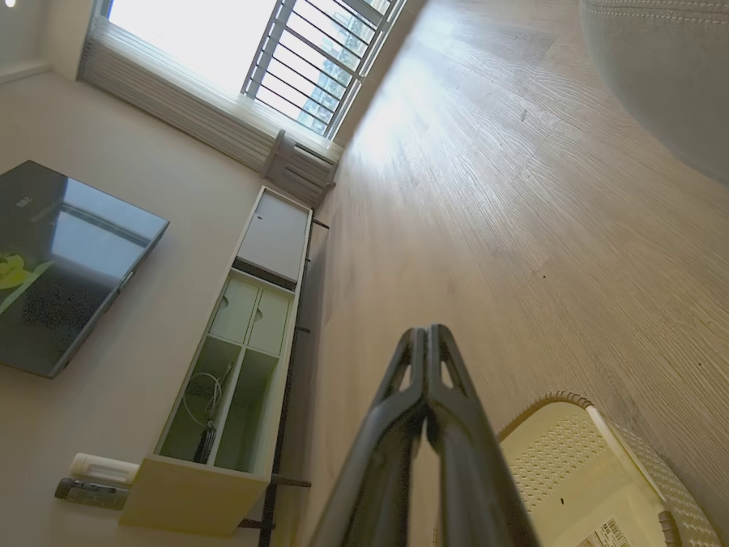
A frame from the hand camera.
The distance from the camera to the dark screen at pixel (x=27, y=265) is 1.85 m.
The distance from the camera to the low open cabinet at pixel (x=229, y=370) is 1.69 m.
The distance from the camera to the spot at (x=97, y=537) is 1.31 m.
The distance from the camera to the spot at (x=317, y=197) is 3.55 m.
